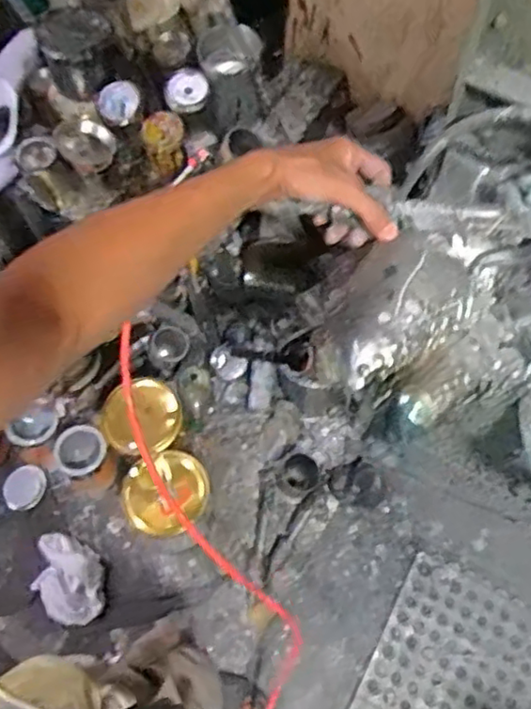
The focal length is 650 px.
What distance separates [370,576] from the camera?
4.592ft

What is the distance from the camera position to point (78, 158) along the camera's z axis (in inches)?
41.71

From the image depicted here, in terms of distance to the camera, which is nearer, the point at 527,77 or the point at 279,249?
the point at 527,77

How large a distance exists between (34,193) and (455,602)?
3.802ft

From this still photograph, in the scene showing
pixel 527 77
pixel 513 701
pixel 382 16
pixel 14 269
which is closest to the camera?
pixel 14 269

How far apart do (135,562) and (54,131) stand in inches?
34.26

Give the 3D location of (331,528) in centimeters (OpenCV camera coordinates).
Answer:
(14.6, 38.5, 144.0)

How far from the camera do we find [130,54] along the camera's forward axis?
108.1cm

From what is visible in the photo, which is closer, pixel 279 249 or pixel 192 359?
pixel 279 249

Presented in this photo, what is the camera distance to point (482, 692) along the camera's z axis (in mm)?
1292

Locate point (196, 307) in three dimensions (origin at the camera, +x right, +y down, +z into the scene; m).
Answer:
(-0.152, -0.104, 1.435)

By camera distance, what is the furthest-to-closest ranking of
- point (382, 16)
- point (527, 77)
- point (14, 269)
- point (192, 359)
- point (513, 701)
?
point (192, 359) > point (513, 701) > point (382, 16) > point (527, 77) > point (14, 269)

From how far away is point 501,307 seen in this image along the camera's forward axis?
645 millimetres

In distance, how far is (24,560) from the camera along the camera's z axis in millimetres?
1466

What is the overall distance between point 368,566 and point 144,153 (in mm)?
960

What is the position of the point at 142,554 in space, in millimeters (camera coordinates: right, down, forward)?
(-259, 420, 1380)

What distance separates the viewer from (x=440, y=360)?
61.5cm

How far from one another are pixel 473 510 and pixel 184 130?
0.977 metres

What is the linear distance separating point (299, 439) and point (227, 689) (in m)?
0.540

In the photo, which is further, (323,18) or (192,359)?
(192,359)

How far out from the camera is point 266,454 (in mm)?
1512

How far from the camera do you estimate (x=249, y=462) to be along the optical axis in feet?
4.998

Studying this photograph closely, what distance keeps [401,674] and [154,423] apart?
0.709 m
